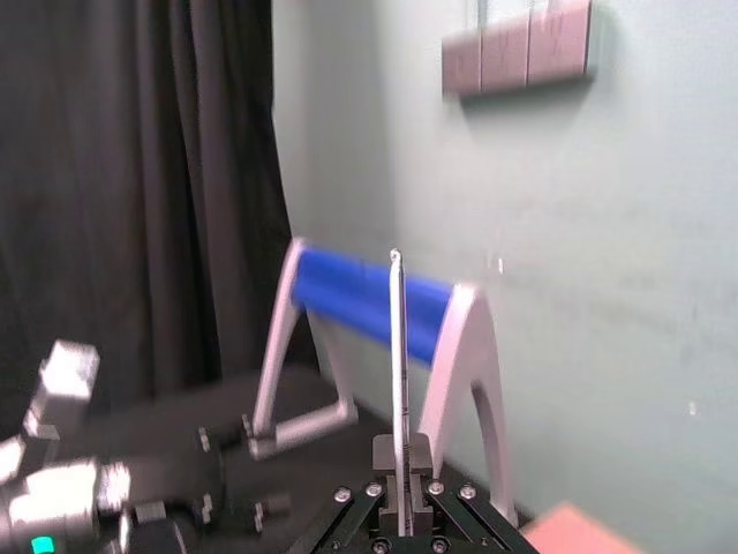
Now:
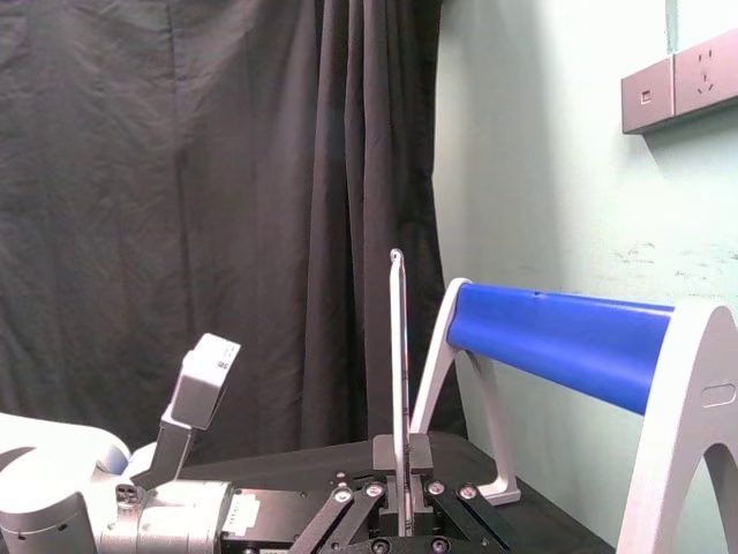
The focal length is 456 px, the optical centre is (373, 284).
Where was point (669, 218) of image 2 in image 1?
[476, 177]
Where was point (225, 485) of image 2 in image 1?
[92, 463]
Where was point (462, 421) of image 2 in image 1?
[312, 349]
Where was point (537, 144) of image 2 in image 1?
[373, 93]
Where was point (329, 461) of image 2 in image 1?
[188, 410]
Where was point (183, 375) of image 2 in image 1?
[50, 392]
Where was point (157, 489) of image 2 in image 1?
[26, 481]
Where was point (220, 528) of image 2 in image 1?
[96, 504]
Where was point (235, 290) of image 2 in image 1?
[58, 237]
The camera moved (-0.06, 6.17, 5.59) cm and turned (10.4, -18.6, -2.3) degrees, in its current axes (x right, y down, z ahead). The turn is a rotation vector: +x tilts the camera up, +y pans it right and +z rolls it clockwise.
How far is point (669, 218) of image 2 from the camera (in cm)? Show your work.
Match in image 1: (476, 177)
Lens distortion: small
Corrected for the turn = (476, 177) rotated by (-10.4, 18.6, 2.3) degrees = (649, 261)
Disparity in y = 261 - 218 = 43 px
Pixels from centre = 261 - 284 = -23 px
Depth = (focal length * move down - pixels from centre * move ahead) / disparity = (456 * 6.17 - (-23) * 5.59) / 43 = (2813.52 - (-128.57)) / 43 = 2942.09 / 43 = 68.4 cm
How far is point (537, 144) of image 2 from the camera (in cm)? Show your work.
Match in image 1: (373, 93)
Lens distortion: small
Corrected for the turn = (373, 93) rotated by (-10.4, 18.6, 2.3) degrees = (529, 180)
Disparity in y = 180 - 144 = 36 px
Pixels from centre = 180 - 284 = -104 px
Depth = (focal length * move down - pixels from centre * move ahead) / disparity = (456 * 6.17 - (-104) * 5.59) / 36 = (2813.52 - (-581.36)) / 36 = 3394.88 / 36 = 94.3 cm
